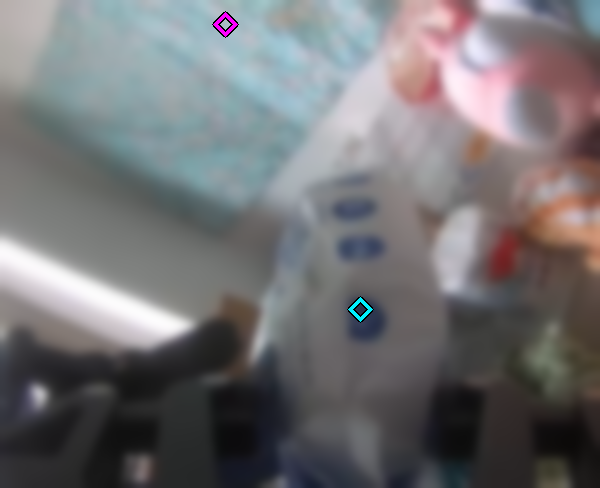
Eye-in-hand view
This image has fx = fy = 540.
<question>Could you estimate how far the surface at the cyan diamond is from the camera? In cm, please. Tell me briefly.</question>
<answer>Roughly 11 cm from the viewpoint.</answer>
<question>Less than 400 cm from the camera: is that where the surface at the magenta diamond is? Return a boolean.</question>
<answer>true</answer>
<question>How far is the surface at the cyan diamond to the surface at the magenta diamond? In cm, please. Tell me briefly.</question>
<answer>It's about 230 cm.</answer>
